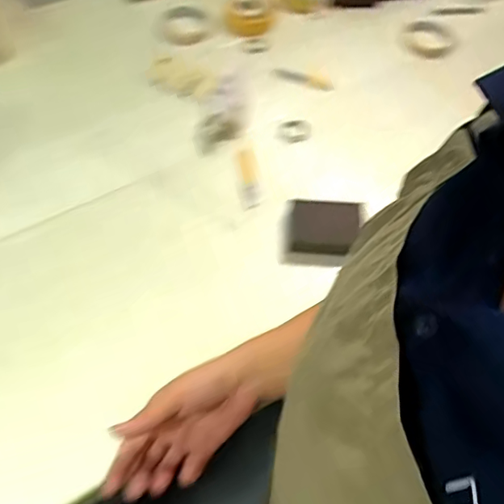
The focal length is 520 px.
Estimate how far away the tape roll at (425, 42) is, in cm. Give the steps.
Opposite edges: (403, 39), (454, 39)
Physical size ≈ 8.2 cm
Apparent size = 454 - 403 = 51 px
Depth = focal length · physical size / apparent size = 520 · 8.2 / 51 = 83.6 cm
